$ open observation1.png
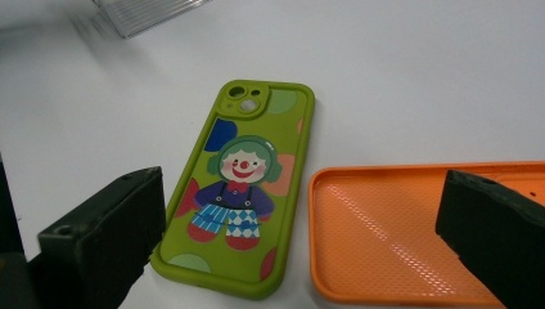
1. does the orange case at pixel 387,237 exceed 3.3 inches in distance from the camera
Yes.
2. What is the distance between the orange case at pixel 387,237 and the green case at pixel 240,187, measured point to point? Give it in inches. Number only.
3.4
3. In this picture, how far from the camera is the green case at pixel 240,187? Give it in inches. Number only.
6.7
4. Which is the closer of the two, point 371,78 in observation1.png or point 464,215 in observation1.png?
point 464,215 in observation1.png
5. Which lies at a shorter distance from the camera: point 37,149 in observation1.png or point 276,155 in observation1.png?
point 276,155 in observation1.png
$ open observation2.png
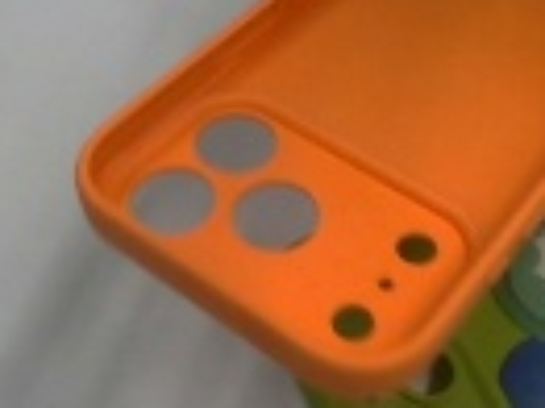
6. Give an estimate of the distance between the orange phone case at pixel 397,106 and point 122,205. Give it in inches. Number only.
2.4
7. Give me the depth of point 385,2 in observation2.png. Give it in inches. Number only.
8.3
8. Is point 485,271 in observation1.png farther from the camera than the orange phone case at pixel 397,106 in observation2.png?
No.
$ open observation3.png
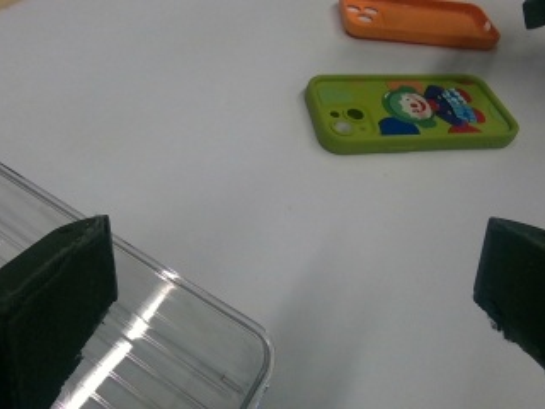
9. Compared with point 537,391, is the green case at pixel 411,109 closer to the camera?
No.
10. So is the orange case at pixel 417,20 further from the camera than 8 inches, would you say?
Yes.
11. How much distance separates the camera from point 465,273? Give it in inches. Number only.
8.2
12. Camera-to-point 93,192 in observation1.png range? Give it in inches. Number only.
7.6
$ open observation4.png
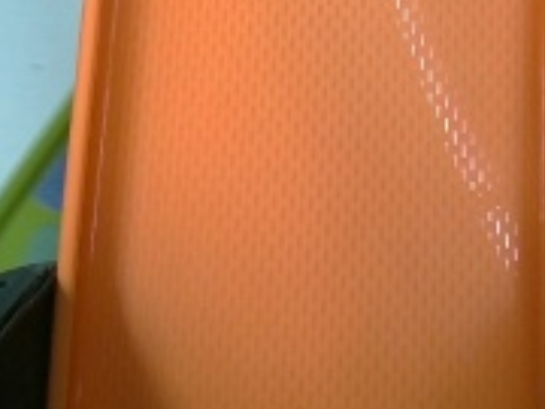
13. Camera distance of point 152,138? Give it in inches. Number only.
3.6
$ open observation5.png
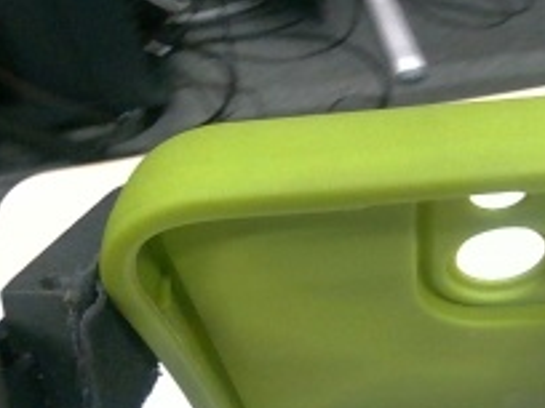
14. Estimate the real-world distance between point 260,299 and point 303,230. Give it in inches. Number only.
0.6
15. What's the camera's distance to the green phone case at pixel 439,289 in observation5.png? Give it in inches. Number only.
3.0
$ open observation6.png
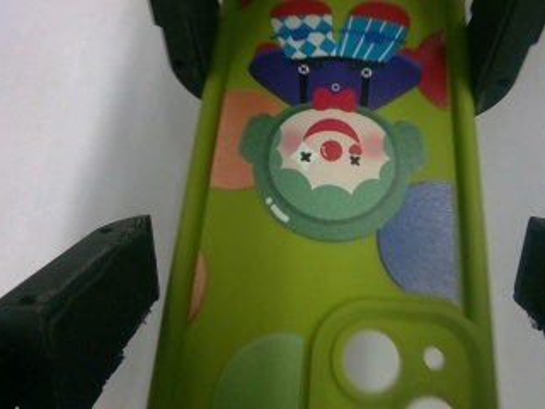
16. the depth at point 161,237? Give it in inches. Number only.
7.5
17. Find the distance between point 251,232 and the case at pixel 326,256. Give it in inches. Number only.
0.7
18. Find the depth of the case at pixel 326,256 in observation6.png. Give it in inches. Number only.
3.4
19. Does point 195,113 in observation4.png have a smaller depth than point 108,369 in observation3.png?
Yes.
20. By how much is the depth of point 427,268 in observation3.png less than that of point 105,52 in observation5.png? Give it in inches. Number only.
39.2
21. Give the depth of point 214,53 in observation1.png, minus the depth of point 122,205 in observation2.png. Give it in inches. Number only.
3.9
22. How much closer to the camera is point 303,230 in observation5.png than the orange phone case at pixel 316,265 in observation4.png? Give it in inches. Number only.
0.8
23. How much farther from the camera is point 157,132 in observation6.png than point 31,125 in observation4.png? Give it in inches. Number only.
1.3
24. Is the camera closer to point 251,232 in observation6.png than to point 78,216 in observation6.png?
Yes.
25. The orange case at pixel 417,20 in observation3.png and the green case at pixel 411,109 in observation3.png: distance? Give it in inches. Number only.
6.6
